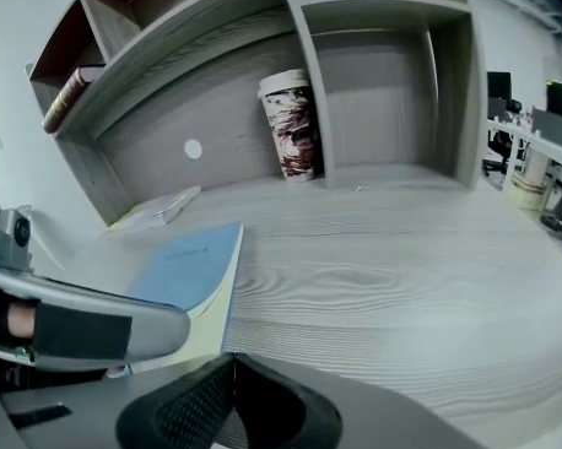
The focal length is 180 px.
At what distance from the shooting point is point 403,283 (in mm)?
136

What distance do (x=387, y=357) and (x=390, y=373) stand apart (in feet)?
0.03

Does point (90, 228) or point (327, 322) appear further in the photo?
point (90, 228)

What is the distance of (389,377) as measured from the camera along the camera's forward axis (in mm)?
81

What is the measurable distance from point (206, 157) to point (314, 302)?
0.43 meters

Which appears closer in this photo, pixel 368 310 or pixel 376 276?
pixel 368 310

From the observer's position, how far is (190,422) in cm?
4.2

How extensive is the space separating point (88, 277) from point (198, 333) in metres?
0.32

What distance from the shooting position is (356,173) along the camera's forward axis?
0.35 meters

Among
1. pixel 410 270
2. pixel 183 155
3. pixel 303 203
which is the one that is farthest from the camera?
pixel 183 155

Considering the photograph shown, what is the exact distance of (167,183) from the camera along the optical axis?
0.48 metres

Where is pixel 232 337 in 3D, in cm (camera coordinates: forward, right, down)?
(11.6, -3.3, 8.3)

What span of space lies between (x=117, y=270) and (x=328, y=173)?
375mm

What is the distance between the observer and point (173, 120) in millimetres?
387

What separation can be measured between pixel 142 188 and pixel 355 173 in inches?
22.80

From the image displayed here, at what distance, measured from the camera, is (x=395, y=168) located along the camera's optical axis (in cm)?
35.1

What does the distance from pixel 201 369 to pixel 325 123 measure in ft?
0.99

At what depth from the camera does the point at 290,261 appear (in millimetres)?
178

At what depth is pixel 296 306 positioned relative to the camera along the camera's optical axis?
134mm

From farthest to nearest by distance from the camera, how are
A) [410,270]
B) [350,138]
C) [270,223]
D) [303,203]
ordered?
1. [350,138]
2. [303,203]
3. [270,223]
4. [410,270]

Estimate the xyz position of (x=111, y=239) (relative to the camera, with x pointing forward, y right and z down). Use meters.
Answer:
(0.357, -0.435, 0.020)

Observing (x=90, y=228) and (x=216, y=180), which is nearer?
(x=216, y=180)

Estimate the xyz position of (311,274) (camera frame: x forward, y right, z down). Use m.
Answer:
(0.161, 0.027, 0.043)
